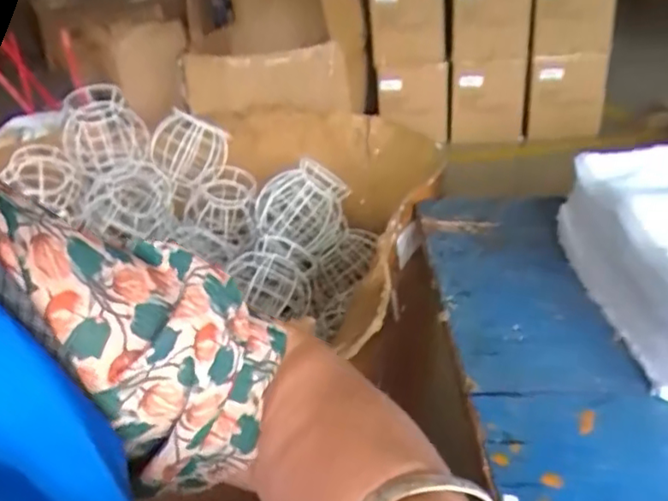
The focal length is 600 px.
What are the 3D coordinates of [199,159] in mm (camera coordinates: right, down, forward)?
(-246, -167, 1097)

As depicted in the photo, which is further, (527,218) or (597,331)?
(527,218)

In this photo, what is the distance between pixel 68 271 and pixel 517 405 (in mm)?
323

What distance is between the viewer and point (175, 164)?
43.68 inches

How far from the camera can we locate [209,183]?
1.109 m

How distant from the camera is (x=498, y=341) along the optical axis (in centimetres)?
49.3

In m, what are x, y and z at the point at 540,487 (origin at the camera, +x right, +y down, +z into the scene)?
(0.126, 0.145, 0.365)

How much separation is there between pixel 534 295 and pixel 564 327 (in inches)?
2.15

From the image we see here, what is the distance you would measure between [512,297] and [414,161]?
461 millimetres

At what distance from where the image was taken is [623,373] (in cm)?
45.2

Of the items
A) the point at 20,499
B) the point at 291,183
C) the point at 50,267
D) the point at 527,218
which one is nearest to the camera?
the point at 20,499

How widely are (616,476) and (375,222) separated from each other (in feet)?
2.798

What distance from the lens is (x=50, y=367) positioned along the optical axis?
0.203 m

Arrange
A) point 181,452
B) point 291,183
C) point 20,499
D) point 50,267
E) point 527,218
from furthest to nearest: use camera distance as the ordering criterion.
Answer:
point 291,183 → point 527,218 → point 181,452 → point 50,267 → point 20,499

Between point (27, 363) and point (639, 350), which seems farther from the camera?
point (639, 350)

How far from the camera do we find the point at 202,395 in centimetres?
23.5

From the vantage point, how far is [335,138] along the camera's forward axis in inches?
43.20

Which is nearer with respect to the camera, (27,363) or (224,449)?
(27,363)

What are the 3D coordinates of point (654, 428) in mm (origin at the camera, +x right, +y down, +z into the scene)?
(215, 120, 403)

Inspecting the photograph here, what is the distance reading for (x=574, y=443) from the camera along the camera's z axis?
0.392 m

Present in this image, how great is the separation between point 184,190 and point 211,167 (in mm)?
66

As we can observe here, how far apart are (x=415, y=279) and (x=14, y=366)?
1.821ft

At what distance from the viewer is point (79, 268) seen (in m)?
0.227
